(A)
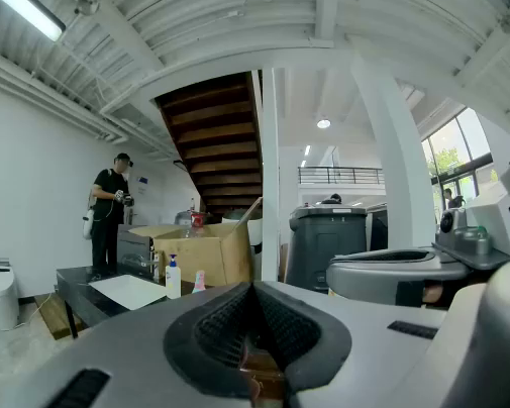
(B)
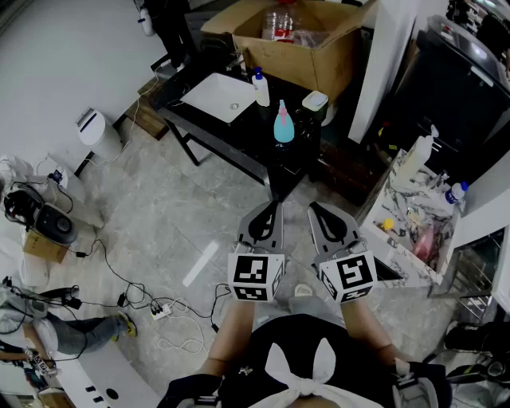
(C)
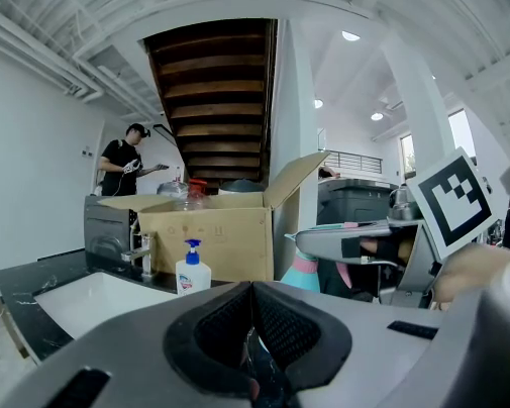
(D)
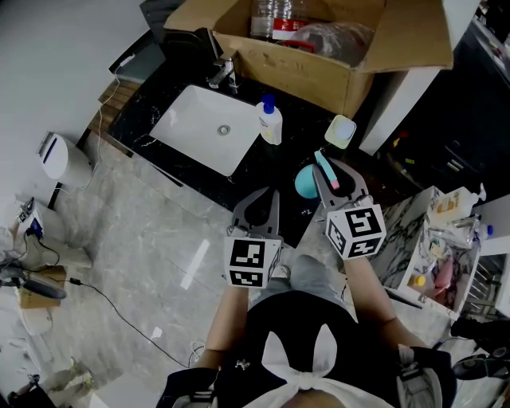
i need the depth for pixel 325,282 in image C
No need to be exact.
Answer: 3 feet
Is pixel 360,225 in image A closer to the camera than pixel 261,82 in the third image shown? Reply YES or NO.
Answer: YES
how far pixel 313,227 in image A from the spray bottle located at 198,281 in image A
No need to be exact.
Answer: 3 feet
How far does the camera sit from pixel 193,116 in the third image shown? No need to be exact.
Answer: 6 feet
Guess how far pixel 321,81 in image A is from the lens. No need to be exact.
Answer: 7 feet
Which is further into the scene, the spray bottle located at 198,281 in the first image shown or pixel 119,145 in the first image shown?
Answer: pixel 119,145 in the first image shown
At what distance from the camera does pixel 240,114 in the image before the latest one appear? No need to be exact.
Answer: 6 feet
